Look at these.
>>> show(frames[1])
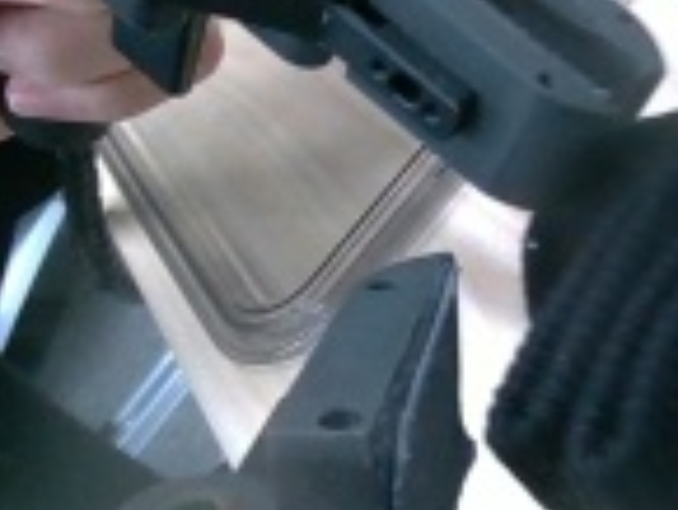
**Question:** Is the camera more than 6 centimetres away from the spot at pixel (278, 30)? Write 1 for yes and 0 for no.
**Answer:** 1

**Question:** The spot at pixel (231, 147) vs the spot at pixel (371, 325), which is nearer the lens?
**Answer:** The spot at pixel (371, 325) is nearer the lens.

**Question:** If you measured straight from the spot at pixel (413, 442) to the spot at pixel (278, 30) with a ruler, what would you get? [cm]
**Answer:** They're about 9.1 centimetres apart.

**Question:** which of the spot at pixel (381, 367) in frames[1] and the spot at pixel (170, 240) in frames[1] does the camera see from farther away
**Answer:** the spot at pixel (170, 240) in frames[1]

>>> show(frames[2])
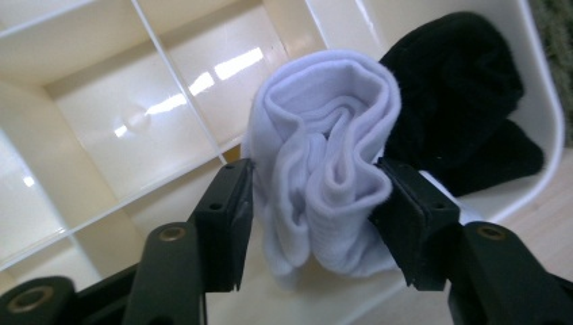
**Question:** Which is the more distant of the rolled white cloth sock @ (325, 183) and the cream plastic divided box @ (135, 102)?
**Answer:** The cream plastic divided box is farther.

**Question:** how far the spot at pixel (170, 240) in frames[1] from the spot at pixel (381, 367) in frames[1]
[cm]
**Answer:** Just about 22.4 centimetres.

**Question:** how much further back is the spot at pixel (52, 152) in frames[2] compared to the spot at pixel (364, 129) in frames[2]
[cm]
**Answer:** Around 2.8 centimetres, I think.

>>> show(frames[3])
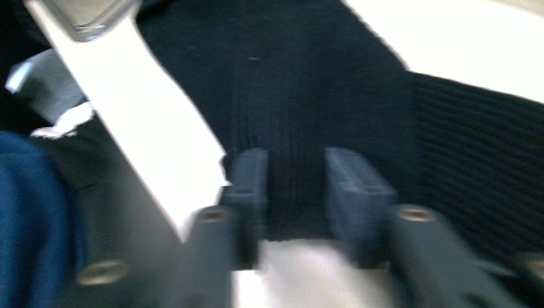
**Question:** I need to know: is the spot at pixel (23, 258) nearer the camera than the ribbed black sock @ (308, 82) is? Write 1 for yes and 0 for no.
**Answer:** 0

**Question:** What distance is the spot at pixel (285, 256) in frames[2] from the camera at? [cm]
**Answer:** The spot at pixel (285, 256) in frames[2] sits about 9.3 centimetres away.

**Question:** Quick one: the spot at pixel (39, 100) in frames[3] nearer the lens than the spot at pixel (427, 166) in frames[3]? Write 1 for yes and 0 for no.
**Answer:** 0

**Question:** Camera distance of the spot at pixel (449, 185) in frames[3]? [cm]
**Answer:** It's about 8.2 centimetres away.

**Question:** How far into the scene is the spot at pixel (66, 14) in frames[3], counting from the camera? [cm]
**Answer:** It's about 24.0 centimetres away.

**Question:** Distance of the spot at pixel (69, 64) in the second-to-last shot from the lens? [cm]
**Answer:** It's roughly 12.5 centimetres from the lens.

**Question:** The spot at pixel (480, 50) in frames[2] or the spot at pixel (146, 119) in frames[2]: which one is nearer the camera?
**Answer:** The closer one is the spot at pixel (480, 50) in frames[2].

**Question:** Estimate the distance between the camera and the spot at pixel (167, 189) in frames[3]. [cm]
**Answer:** That's 14.1 centimetres.

